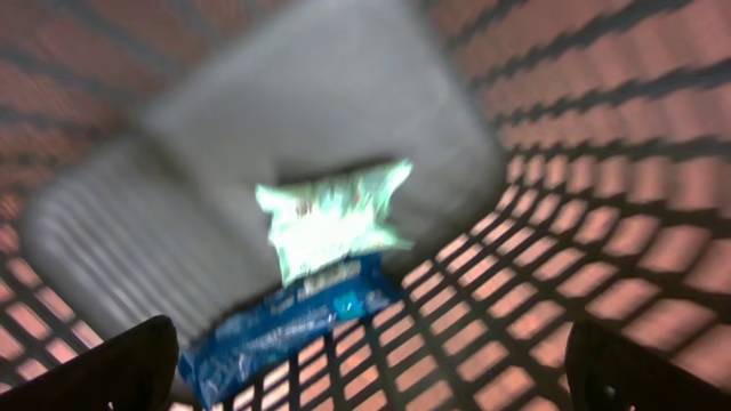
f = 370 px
Does the TCP fall short of the blue packet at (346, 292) after 2.8 in along its heading?
=> yep
Is the blue packet found on the right side of the jaws from the camera's view?
=> nope
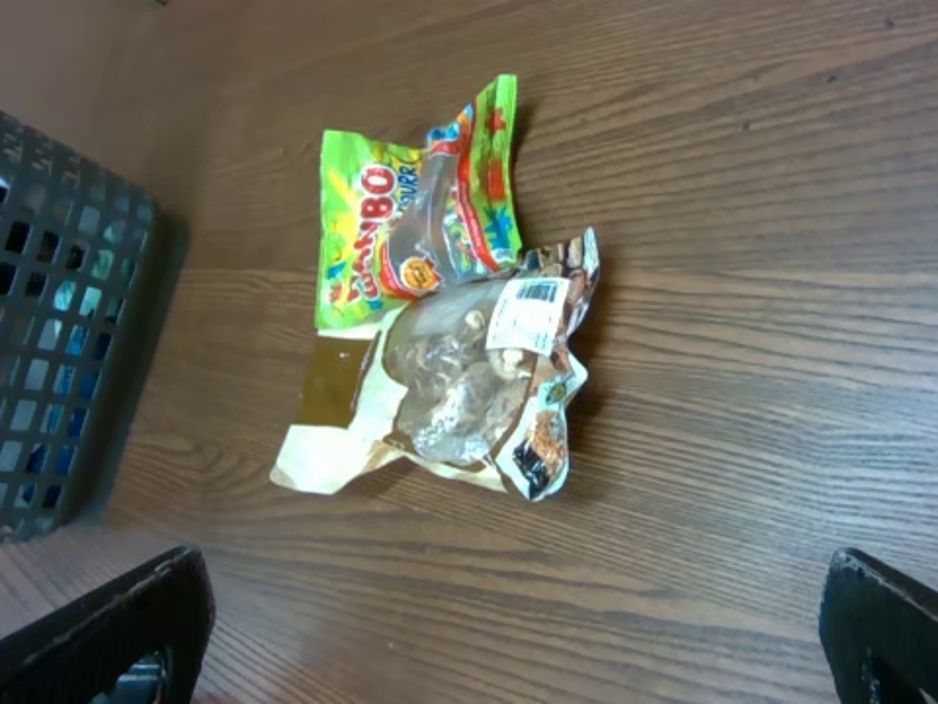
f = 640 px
Does the TCP fall short of the white barcode label at (524, 323) after 4.4 in along its heading?
=> yep
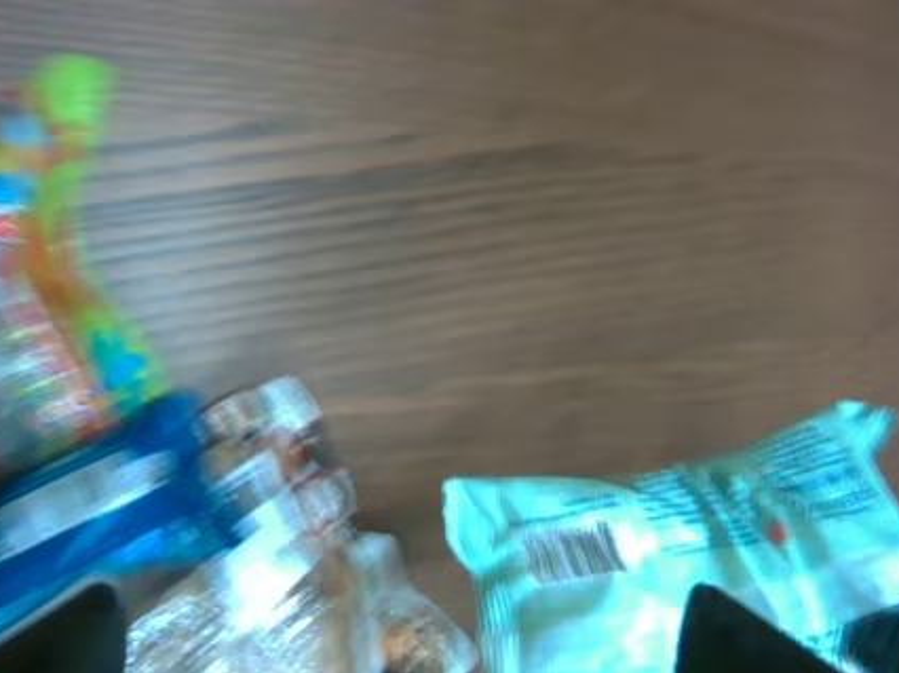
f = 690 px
Does the TCP fall short of the blue packet at (159, 528) after 3 in along its heading?
=> yep
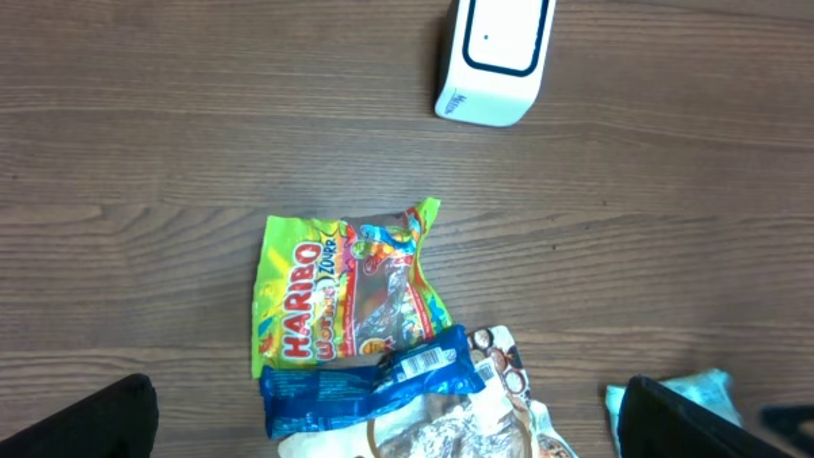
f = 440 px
Does the TCP fall short of the blue packet at (318, 400) after 5 in along its heading?
=> yep
